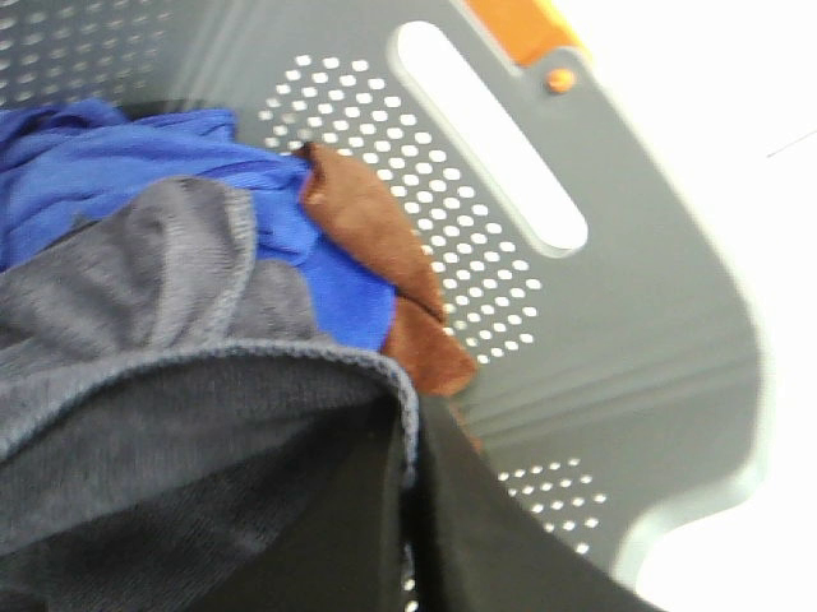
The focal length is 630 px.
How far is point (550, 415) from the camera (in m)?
0.282
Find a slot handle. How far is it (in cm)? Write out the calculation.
Pixel: (492, 135)
Endpoints: (400, 28), (576, 251)
Size in the image = √((576 - 400)² + (251 - 28)²) = 284 px
True size ≈ 11.6 cm
Depth = focal length × true size / size in the image = 630 × 11.6 / 284 = 25.7 cm
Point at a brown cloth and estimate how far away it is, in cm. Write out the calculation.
Pixel: (384, 242)
Endpoints: (318, 144), (454, 393)
Size in the image = √((454 - 318)² + (393 - 144)²) = 284 px
True size ≈ 13.6 cm
Depth = focal length × true size / size in the image = 630 × 13.6 / 284 = 30.2 cm
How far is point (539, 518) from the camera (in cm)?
23.5
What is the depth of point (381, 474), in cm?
8.8
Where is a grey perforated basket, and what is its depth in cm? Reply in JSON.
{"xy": [613, 332], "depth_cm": 26.3}
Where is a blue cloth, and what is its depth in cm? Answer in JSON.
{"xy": [114, 166], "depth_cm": 25.3}
